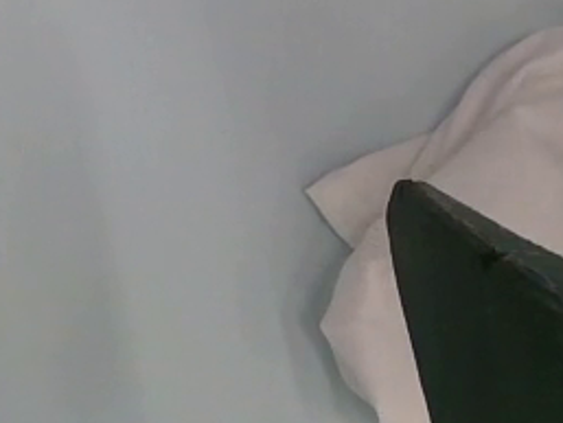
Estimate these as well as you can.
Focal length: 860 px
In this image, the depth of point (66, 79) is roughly 15.7 inches.
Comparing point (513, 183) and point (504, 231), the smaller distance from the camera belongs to point (504, 231).
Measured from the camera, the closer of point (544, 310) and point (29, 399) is point (544, 310).
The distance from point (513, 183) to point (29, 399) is 9.3 inches.
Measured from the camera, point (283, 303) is 15.9 inches away.
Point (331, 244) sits 16.5 inches from the camera.
